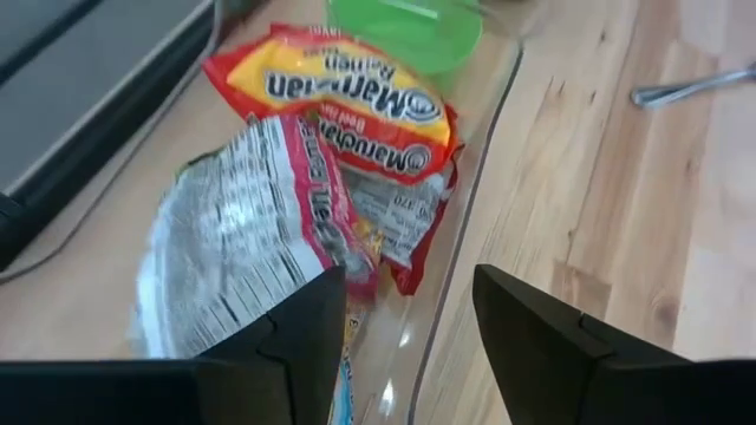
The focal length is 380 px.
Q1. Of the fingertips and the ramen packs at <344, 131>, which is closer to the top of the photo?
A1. the ramen packs at <344, 131>

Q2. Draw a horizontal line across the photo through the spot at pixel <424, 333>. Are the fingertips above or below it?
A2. above

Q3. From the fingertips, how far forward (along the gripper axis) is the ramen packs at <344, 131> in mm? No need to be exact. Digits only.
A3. 96

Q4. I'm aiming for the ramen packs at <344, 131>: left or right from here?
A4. left

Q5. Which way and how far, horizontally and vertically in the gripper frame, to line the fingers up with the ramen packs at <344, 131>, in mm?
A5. left: 28, up: 30

